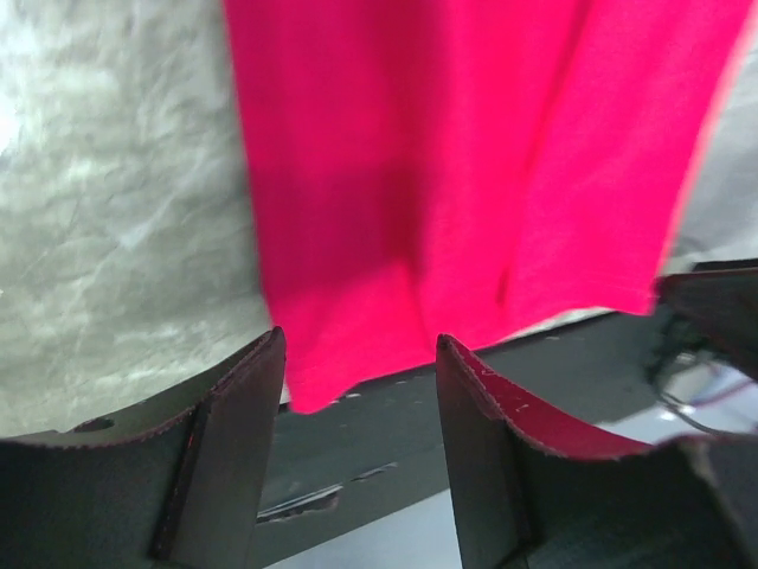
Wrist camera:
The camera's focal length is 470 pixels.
If we only count the gripper's forward direction, how far is the red cloth at pixel <469, 165> from the fingertips? Answer in a sentence.
=> Moving straight along its axis, the tool tip reaches the level of the red cloth at pixel <469, 165> after 0.064m.
Which way, and how far, should the hand shift sideways to be centered on the red cloth at pixel <469, 165>? Answer in a sentence.
=> Taken left-right from the claw, the red cloth at pixel <469, 165> is located 0.039m right.
